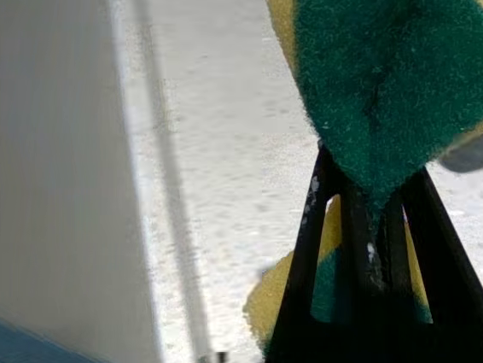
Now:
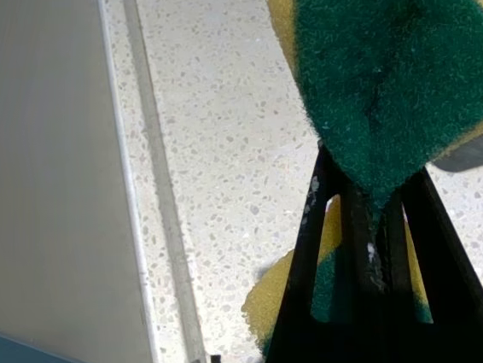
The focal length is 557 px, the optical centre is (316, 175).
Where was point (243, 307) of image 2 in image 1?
[245, 308]
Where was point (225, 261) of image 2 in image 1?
[232, 259]
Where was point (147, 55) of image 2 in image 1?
[156, 53]
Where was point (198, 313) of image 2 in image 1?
[204, 310]
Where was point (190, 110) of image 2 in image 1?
[199, 108]
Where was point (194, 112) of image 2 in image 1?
[203, 110]
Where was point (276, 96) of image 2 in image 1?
[285, 95]
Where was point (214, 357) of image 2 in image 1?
[220, 354]
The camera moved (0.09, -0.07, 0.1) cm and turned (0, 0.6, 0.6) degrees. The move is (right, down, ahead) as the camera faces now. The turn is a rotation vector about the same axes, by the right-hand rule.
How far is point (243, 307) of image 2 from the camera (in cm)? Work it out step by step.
Match in image 1: (245, 308)
Lens distortion: small
Without the rotation = (245, 308) rotated by (0, -0.6, -0.6) degrees = (240, 309)
Shift in x = 240 − 243 = -3 px, too small to triangulate
Depth ≈ 29.5 cm
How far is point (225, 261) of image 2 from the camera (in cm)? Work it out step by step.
Match in image 1: (232, 259)
Lens distortion: small
Without the rotation = (232, 259) rotated by (0, -0.6, -0.6) degrees = (227, 260)
Shift in x = 227 − 225 = 2 px, too small to triangulate
Depth ≈ 31.1 cm
